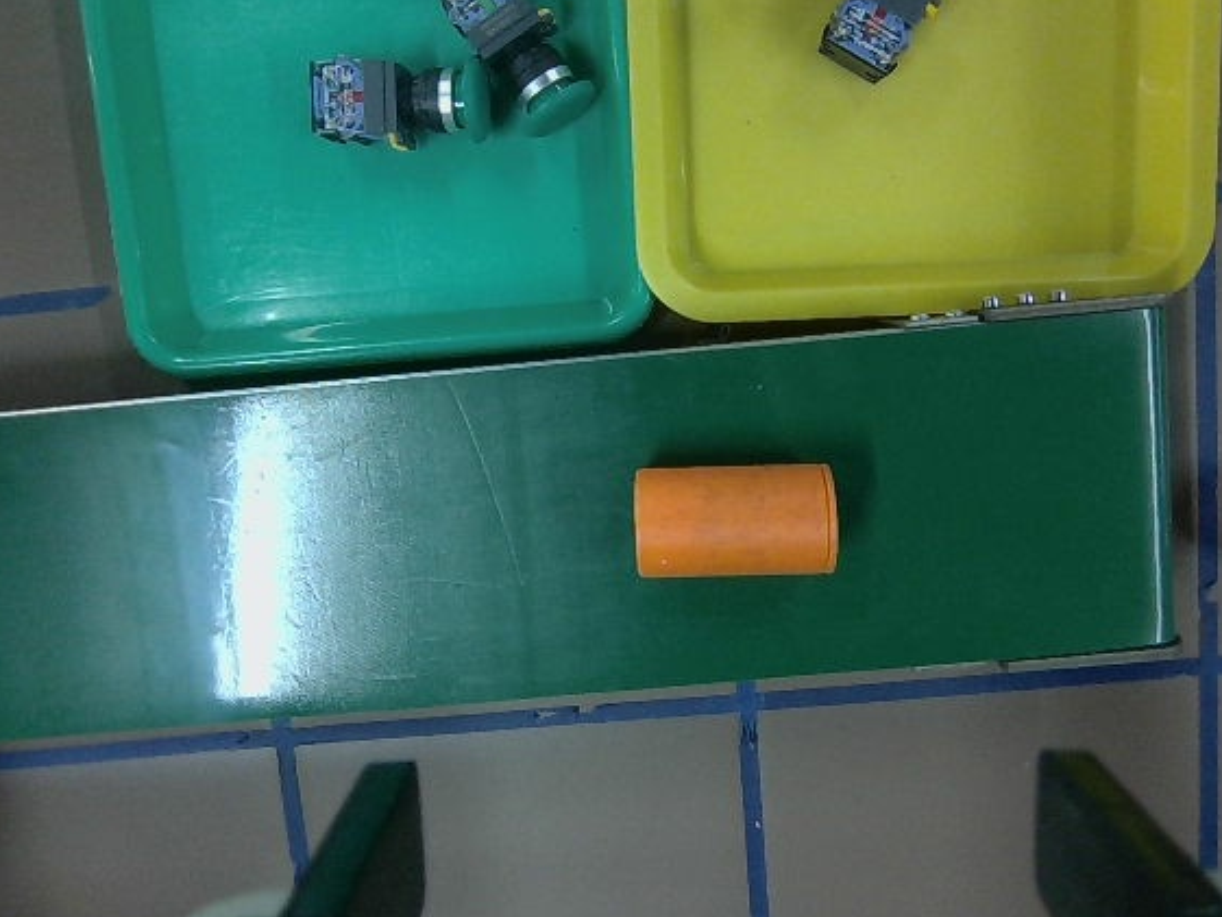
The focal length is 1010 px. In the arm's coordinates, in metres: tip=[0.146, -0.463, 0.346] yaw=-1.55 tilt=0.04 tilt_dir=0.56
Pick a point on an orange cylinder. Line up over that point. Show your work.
Orange cylinder: pixel (741, 521)
Spot straight below the gripper: (693, 510)
Error right in the image ≈ 0.020 m
Error up in the image ≈ -0.005 m
Image right, in the arm's axes = (cos(yaw), sin(yaw)) = (cos(-1.55), sin(-1.55)) = (0.021, -1.000)
Image up, in the arm's axes = (-sin(yaw), cos(yaw)) = (1.000, 0.021)
Move = error right * image right + error up * image up = 0.020 * (0.021, -1.000) + (-0.005) * (1.000, 0.021) = (-0.005, -0.020) m
Target = tip + move = (0.146, -0.463) + (-0.005, -0.020) = (0.141, -0.483) m
Length of the move = sqrt((-0.005)^2 + (-0.020)^2) = 0.021 m
Already lined up (within 0.02 m)? 0.021 >= 0.02, so no
